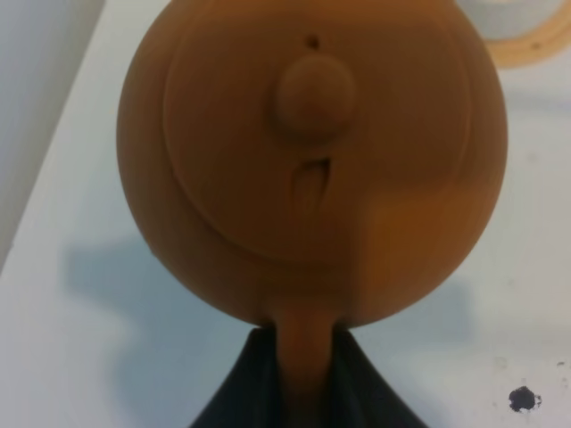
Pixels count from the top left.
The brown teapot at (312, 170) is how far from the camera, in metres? 0.099 metres.
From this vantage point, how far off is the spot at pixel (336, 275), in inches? 3.9 inches.
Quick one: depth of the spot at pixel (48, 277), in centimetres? 28.1 centimetres.
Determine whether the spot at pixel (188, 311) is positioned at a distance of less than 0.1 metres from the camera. No.
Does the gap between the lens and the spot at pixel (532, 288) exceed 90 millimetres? Yes.
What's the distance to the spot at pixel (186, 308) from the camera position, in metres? 0.254 metres.
